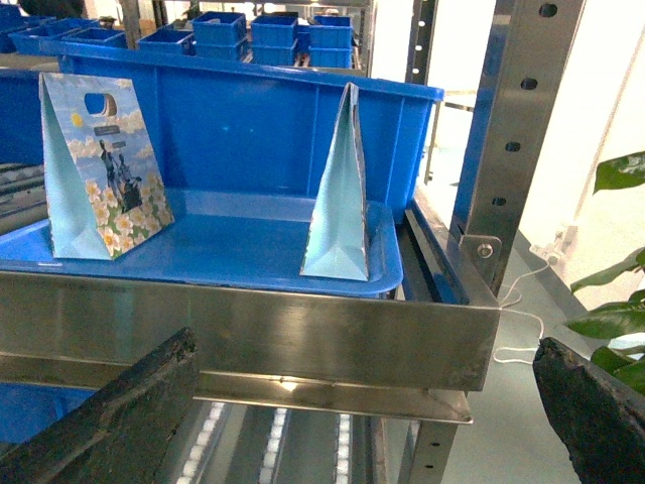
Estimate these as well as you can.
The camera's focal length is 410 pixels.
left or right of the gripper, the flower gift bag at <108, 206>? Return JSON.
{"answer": "left"}
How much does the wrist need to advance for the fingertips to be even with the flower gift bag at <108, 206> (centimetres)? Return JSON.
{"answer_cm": 25.7}
